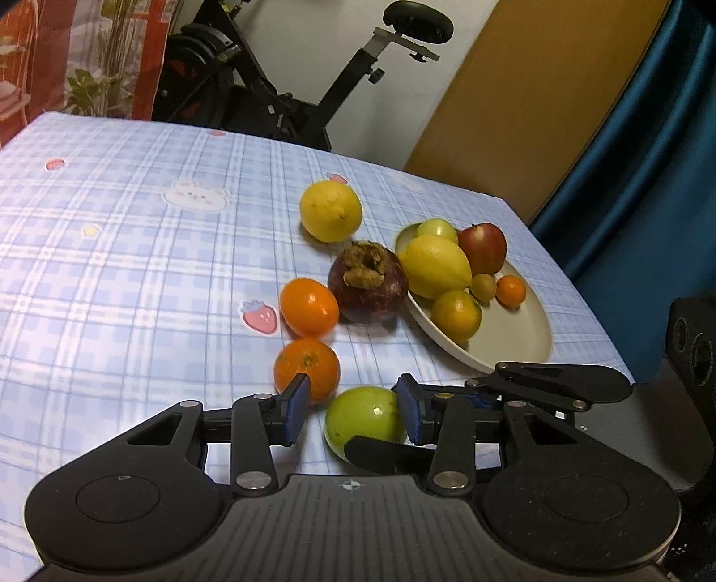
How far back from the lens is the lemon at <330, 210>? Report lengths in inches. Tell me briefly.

Roughly 10.5 inches.

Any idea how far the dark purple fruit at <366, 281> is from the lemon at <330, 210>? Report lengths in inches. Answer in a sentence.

It comes to 3.3 inches.

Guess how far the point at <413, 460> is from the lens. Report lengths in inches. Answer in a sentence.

It's 5.1 inches away.

